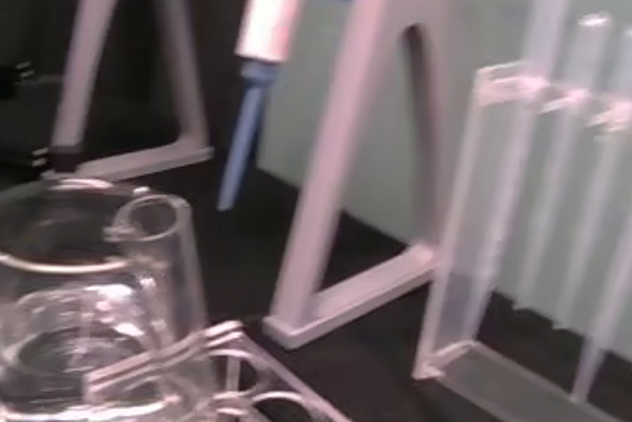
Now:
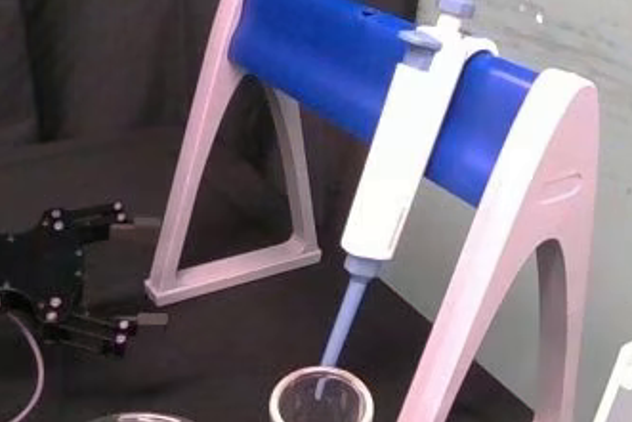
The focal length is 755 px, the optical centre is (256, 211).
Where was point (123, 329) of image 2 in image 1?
[38, 156]
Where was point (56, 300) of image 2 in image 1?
out of view
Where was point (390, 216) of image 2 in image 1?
[281, 17]
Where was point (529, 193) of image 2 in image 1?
out of view
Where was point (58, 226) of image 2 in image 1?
out of view
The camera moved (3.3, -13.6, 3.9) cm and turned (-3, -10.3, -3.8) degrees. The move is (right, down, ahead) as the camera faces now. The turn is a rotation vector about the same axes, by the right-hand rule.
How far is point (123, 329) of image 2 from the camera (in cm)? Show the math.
Same point in image 1: (38, 156)
Lens distortion: small
With the camera's turn undone = (38, 156) rotated by (3, 10.3, 3.8) degrees = (184, 109)
Disparity in y = 109 - 329 = -220 px
Pixels from centre = 109 - 211 = -102 px
Depth = (focal length * move down - pixels from centre * move ahead) / disparity = (755 * (-13.6) - (-102) * 3.9) / (-220) = (-10268 - (-397.8)) / (-220) = -9870.2 / (-220) = 44.9 cm
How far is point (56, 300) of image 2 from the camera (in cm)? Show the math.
Same point in image 1: out of view, so can't triangulate
Depth by eye: about 44.8 cm
